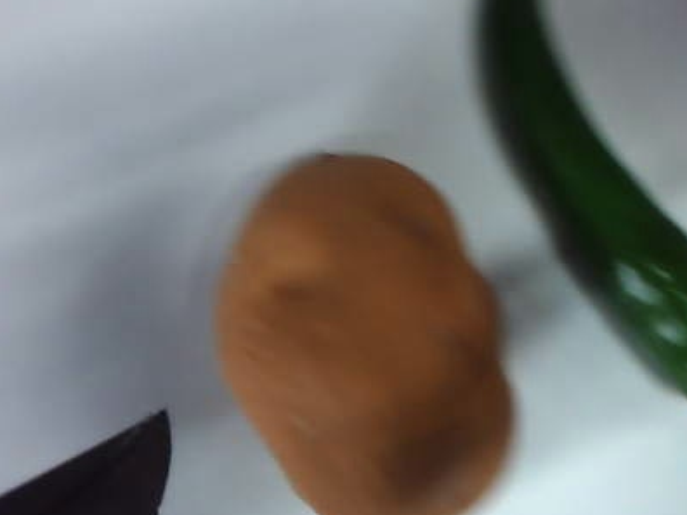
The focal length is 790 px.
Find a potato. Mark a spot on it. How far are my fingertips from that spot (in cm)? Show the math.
Where the fingertips would meet: pixel (439, 437), depth ≈ 13.3 cm
Potato: pixel (359, 321), depth ≈ 16.0 cm
Ahead = object depth − fingertip depth = 16.0 − 13.3 = 2.7 cm
Right of the fingertips ≈ -1.6 cm
Down from the fingertips ≈ -1.8 cm
Total distance = √(ahead² + right² + down²) = √(2.7² + (-1.6)² + (-1.8)²) = 3.6 cm
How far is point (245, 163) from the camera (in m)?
0.229
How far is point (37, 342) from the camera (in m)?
0.221
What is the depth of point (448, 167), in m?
0.236
